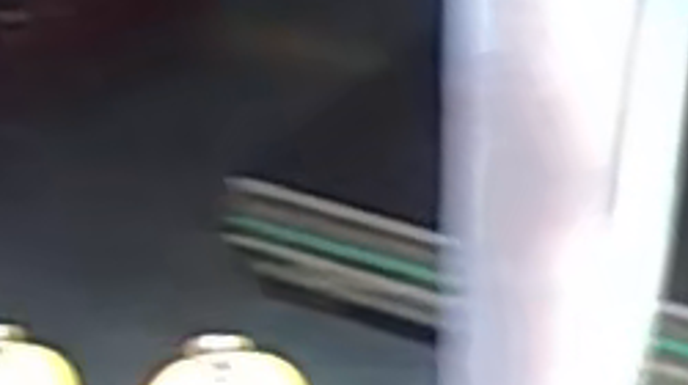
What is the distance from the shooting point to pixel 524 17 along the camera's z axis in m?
0.527

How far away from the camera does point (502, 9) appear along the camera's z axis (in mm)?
523

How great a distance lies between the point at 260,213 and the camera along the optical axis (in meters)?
2.306

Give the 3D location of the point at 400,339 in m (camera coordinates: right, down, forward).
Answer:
(0.074, 0.193, 2.263)

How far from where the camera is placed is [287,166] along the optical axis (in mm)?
2508

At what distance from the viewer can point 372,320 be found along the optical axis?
2.285m

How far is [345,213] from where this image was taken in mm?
2250

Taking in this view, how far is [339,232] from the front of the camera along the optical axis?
7.450 ft

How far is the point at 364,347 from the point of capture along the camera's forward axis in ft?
7.509

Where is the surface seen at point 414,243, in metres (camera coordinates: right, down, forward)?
(0.090, 0.065, 2.201)

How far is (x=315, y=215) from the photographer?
2265mm
